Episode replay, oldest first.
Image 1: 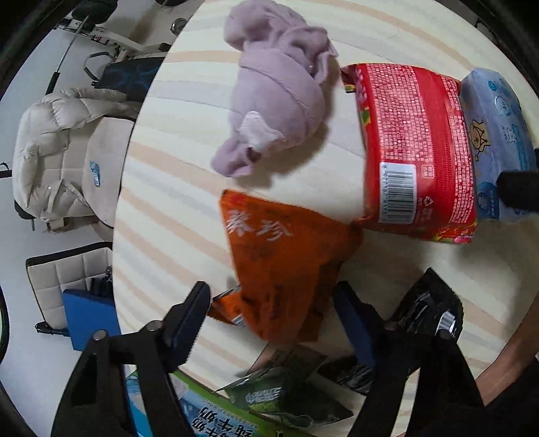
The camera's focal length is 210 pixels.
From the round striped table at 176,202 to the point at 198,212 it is 0.020 m.
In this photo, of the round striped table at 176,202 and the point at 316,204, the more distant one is the round striped table at 176,202.
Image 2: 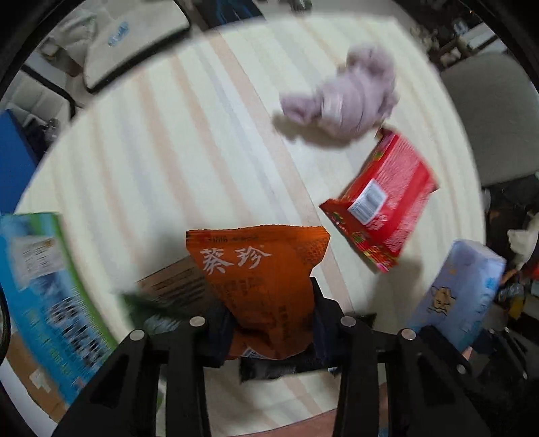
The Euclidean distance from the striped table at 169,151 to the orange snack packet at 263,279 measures 0.108 m.
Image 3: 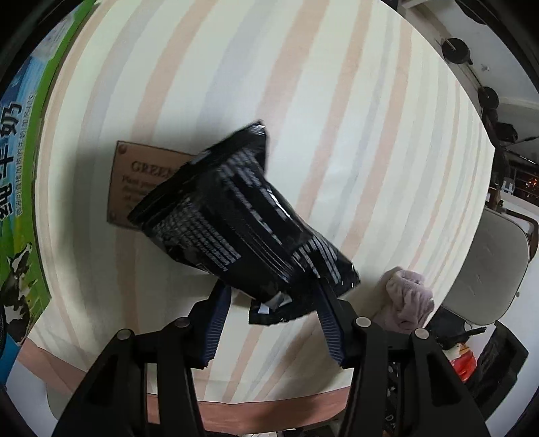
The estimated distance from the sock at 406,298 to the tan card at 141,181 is 0.212 m.
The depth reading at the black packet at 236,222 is 0.091 m.
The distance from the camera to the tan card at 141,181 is 0.092 m.
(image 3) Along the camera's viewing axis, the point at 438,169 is 0.126 m out.
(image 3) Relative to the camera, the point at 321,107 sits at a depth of 0.096 m.
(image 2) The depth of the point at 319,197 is 0.134 m.
